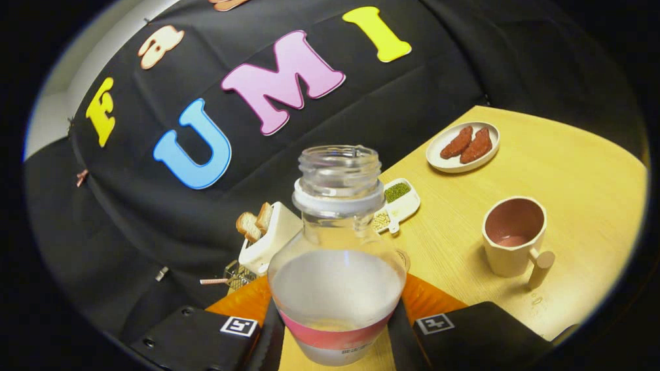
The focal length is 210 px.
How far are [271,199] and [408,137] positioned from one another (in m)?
0.558

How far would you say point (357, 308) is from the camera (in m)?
0.071

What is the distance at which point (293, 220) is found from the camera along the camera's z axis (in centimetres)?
50.3

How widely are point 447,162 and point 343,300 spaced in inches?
19.90

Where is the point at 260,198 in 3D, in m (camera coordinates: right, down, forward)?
(-0.247, 0.054, 0.739)

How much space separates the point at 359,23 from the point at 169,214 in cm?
113.3

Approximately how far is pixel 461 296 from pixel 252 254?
37.4cm

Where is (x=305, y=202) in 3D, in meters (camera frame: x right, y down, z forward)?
(-0.008, 0.007, 0.073)

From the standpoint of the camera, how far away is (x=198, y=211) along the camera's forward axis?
2.360 ft

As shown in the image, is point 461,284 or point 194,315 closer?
point 194,315

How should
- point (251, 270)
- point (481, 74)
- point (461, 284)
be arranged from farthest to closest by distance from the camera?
1. point (481, 74)
2. point (251, 270)
3. point (461, 284)

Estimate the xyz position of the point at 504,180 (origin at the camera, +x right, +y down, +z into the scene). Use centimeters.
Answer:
(33.8, -0.8, 31.5)

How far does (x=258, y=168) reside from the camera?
704mm

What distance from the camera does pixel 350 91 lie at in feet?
2.125

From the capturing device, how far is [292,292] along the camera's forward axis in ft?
0.253

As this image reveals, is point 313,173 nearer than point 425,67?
Yes

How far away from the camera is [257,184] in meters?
0.722

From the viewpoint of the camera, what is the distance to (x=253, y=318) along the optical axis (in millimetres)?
74

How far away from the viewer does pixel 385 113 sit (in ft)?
2.248

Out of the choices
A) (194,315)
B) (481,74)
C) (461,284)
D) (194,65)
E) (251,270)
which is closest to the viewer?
(194,315)

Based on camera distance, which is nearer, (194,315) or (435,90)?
(194,315)

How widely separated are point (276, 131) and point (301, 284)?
665mm
